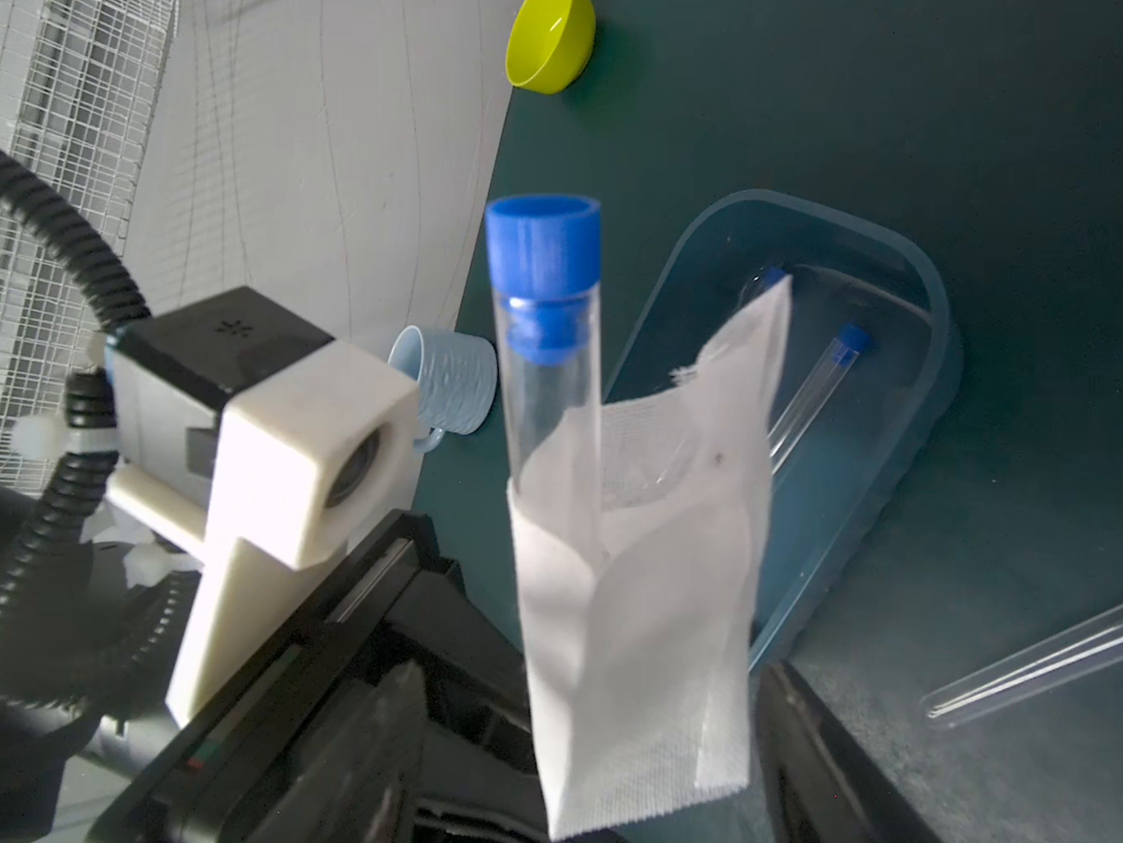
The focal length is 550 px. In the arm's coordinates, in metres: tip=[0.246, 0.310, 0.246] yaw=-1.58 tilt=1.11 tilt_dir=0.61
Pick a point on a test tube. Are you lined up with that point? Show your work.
Test tube: pixel (828, 373)
Where the gripper would land, going straight down: (991, 645)
Error right in the picture ≈ -0.049 m
Error up in the picture ≈ 0.130 m
Picture right, in the arm's axes = (cos(yaw), sin(yaw)) = (cos(-1.58), sin(-1.58)) = (-0.009, -1.000)
Picture up, in the arm's axes = (-sin(yaw), cos(yaw)) = (1.000, -0.009)
Move = error right × picture right + error up × picture up = -0.049 × (-0.009, -1.000) + 0.130 × (1.000, -0.009) = (0.130, 0.048) m
Goal = tip + move = (0.246, 0.310) + (0.130, 0.048) = (0.376, 0.358) m
Length of the move = √(0.130² + 0.048²) = 0.139 m
Lined up (within 0.02 m)? 0.139 ≥ 0.02, so no
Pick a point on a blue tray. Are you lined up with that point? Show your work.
Blue tray: pixel (866, 277)
Where the gripper would land, going straight down: (991, 645)
Error right in the picture ≈ -0.021 m
Error up in the picture ≈ 0.173 m
Picture right, in the arm's axes = (cos(yaw), sin(yaw)) = (cos(-1.58), sin(-1.58)) = (-0.009, -1.000)
Picture up, in the arm's axes = (-sin(yaw), cos(yaw)) = (1.000, -0.009)
Move = error right × picture right + error up × picture up = -0.021 × (-0.009, -1.000) + 0.173 × (1.000, -0.009) = (0.173, 0.019) m
Goal = tip + move = (0.246, 0.310) + (0.173, 0.019) = (0.419, 0.329) m
Length of the move = √(0.173² + 0.019²) = 0.174 m
Lined up (within 0.02 m)? 0.174 ≥ 0.02, so no
